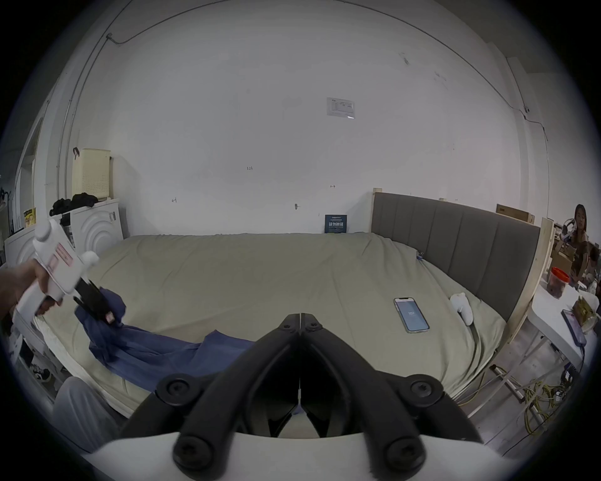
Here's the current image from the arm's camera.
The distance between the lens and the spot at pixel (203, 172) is 115 centimeters.
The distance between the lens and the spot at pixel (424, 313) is 41 centimeters.
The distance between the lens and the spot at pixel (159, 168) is 109 centimeters.
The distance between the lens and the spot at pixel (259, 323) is 41 centimeters.
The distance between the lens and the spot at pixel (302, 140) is 117 centimeters.
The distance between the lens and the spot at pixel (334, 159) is 123 centimeters.
